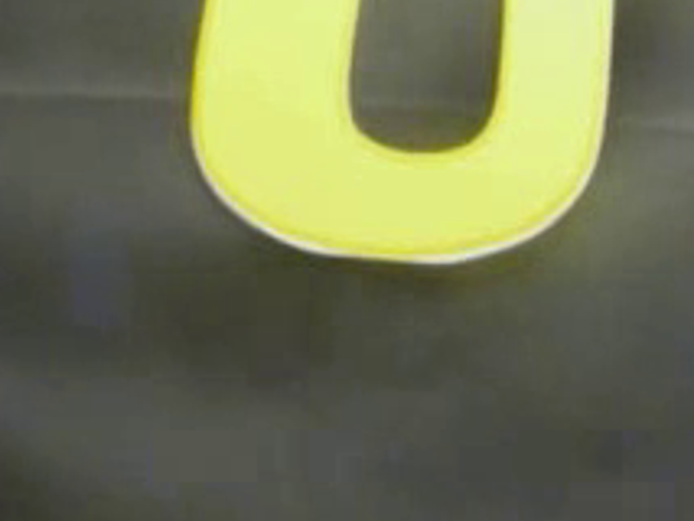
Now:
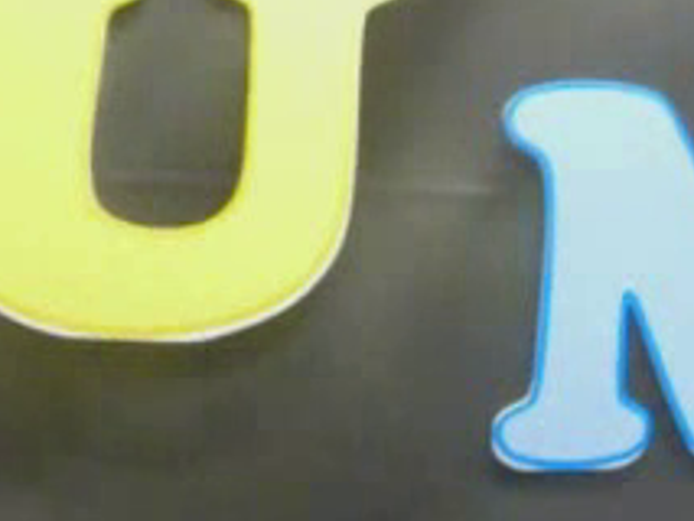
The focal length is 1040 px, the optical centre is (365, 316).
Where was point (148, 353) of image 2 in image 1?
[398, 273]
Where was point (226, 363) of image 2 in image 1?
[473, 286]
